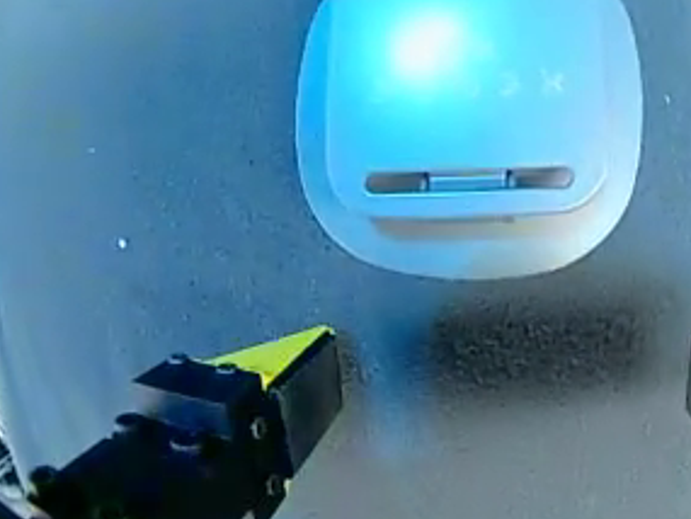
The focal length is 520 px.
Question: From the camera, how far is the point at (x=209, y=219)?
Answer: 137 mm

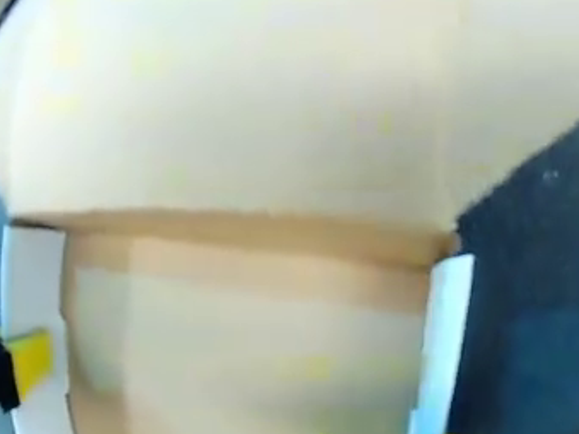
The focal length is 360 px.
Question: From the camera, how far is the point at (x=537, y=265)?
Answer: 91 mm

